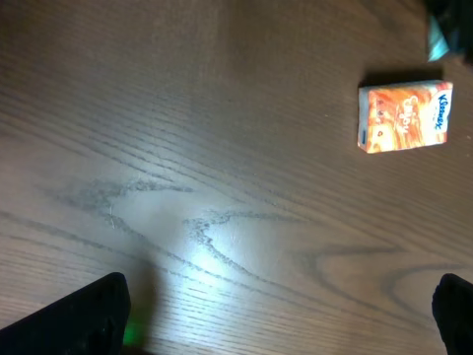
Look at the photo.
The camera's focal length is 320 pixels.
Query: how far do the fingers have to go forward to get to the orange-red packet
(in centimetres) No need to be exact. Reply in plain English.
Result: Counting only the direction the gripper points, the orange-red packet is ahead of the jaw tips by 19 centimeters.
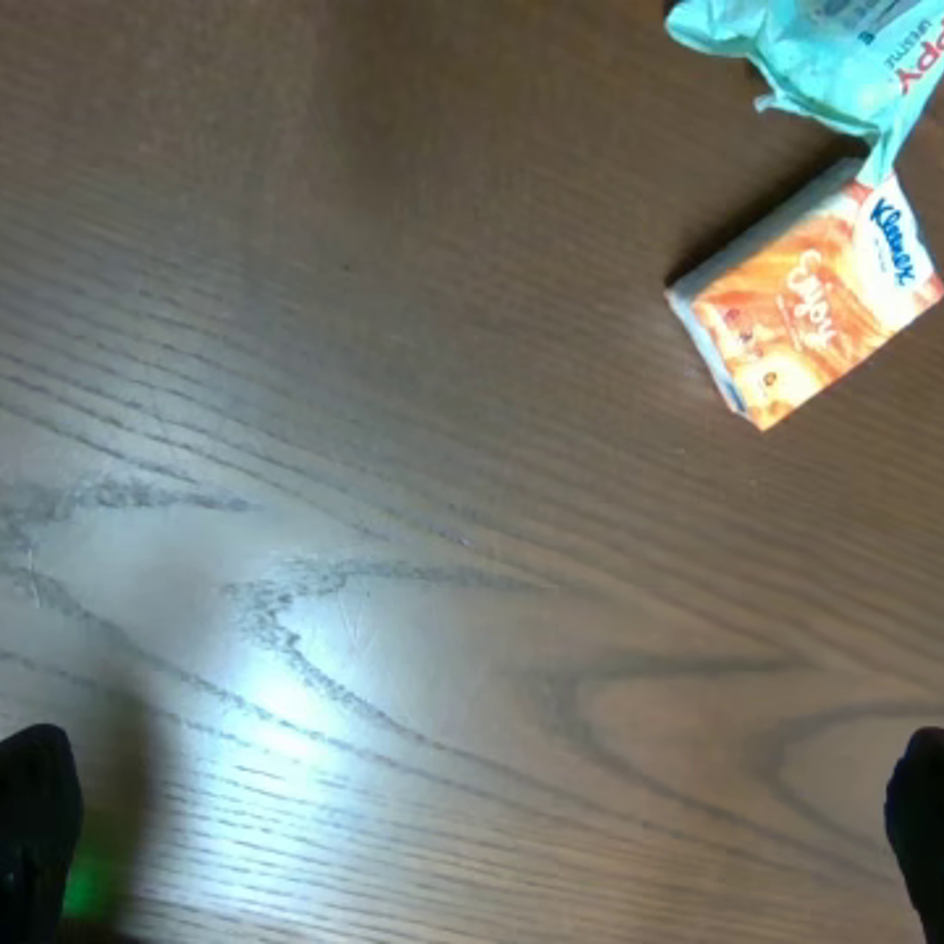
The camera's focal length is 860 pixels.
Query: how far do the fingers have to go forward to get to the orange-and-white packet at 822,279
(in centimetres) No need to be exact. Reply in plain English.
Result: Counting only the direction the gripper points, the orange-and-white packet at 822,279 is ahead of the jaw tips by 19 centimeters.
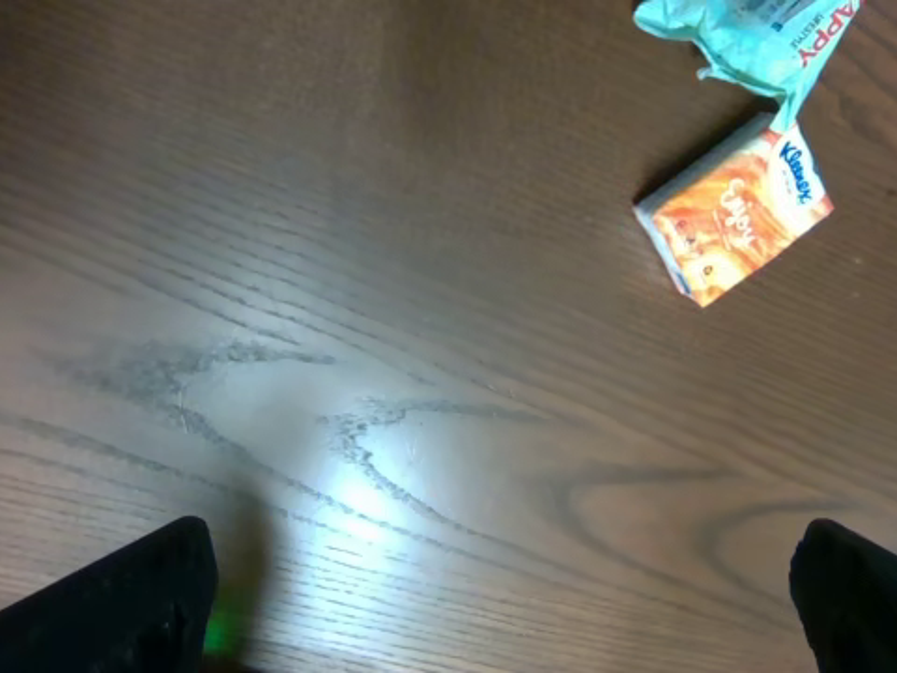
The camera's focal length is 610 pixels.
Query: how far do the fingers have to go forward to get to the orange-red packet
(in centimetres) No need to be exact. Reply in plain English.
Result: Counting only the direction the gripper points, the orange-red packet is ahead of the jaw tips by 18 centimeters.
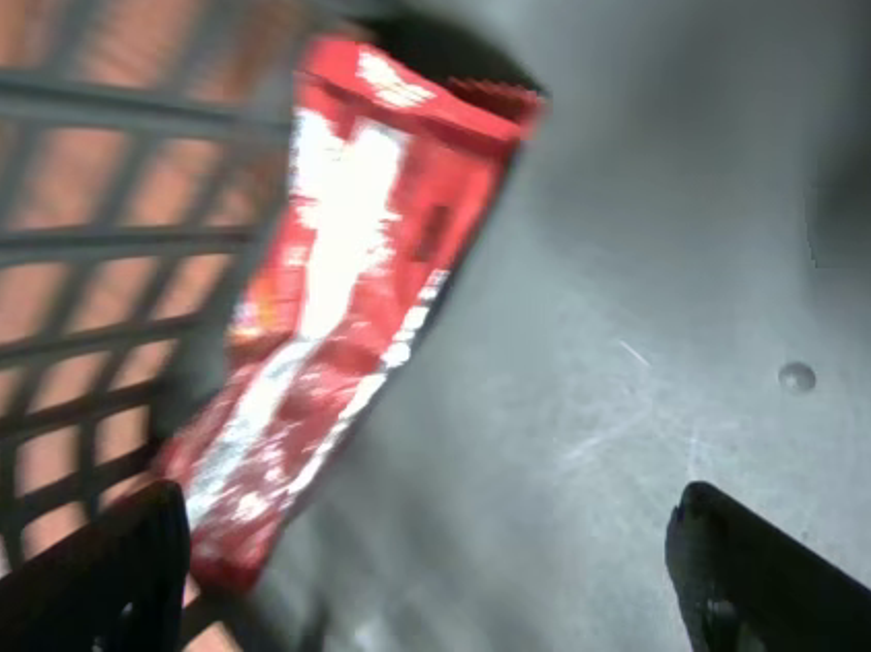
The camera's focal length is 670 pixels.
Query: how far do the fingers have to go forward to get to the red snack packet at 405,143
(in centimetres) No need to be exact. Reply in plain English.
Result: Counting only the direction the gripper points, the red snack packet is ahead of the jaw tips by 8 centimeters.
